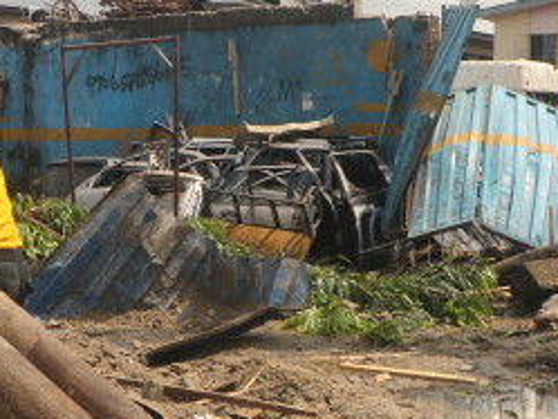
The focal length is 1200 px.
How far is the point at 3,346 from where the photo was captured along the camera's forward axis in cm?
464

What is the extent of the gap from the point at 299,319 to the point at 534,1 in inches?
1246

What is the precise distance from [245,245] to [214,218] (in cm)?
88

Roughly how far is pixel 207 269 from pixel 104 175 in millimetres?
4956

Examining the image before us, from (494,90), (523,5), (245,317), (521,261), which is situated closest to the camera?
(245,317)

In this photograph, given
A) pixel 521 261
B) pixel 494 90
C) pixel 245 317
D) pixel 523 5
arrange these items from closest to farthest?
pixel 245 317
pixel 521 261
pixel 494 90
pixel 523 5

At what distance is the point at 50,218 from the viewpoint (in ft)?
46.7

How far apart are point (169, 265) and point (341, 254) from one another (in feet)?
9.62

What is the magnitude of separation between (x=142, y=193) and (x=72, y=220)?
10.5 feet

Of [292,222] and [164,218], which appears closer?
[164,218]

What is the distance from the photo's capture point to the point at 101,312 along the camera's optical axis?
10.6m

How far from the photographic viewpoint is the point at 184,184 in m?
12.9

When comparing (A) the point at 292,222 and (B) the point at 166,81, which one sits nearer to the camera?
(A) the point at 292,222

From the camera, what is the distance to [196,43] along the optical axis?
1886cm

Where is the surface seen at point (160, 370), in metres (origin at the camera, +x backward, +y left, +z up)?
(-8.32, 0.83, -1.13)

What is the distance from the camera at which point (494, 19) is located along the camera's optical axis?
135ft

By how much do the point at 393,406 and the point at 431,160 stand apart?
6.24 m

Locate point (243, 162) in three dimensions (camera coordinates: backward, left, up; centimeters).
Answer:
(-1389, 42, 54)

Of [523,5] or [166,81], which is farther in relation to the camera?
[523,5]

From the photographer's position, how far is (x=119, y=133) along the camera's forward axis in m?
19.7

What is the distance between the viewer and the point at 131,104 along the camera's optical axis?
1957 cm

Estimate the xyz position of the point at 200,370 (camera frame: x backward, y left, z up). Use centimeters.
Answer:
(-844, 55, -114)

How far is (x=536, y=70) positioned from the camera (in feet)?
82.2
